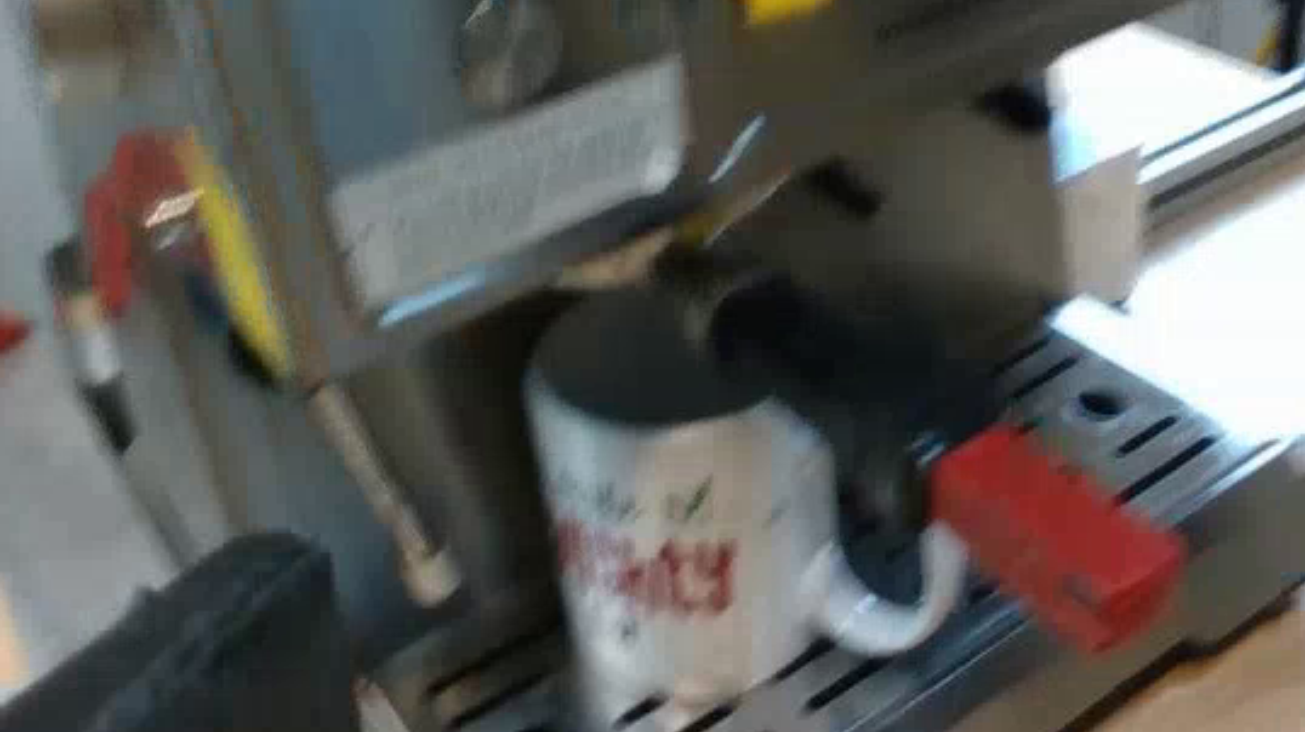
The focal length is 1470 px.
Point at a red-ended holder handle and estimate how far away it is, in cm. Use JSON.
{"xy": [1044, 529], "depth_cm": 26.4}
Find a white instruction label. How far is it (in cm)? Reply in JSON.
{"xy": [432, 214], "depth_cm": 26.3}
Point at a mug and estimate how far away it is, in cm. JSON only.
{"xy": [687, 485], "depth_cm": 37.8}
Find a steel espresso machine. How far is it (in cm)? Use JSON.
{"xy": [445, 32], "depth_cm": 25.0}
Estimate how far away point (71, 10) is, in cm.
27.7
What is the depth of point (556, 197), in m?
0.278
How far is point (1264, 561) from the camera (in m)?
0.483
